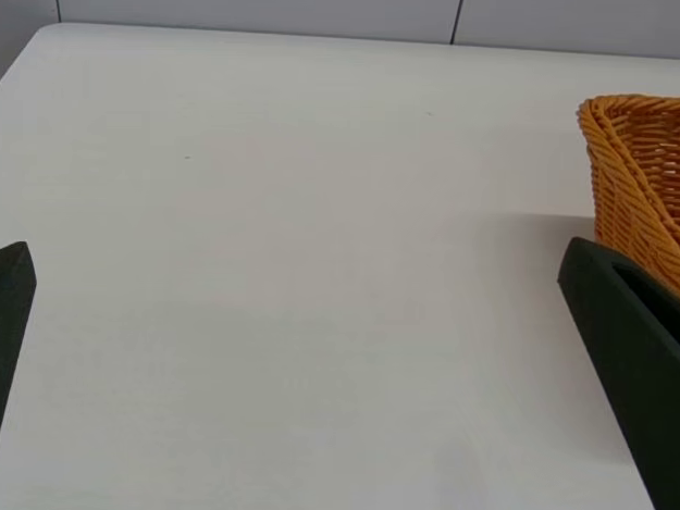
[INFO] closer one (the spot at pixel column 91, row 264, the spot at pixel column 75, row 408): the spot at pixel column 75, row 408
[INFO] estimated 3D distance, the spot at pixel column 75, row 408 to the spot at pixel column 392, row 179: 11.4 in
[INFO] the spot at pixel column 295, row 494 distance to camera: 12.3 in
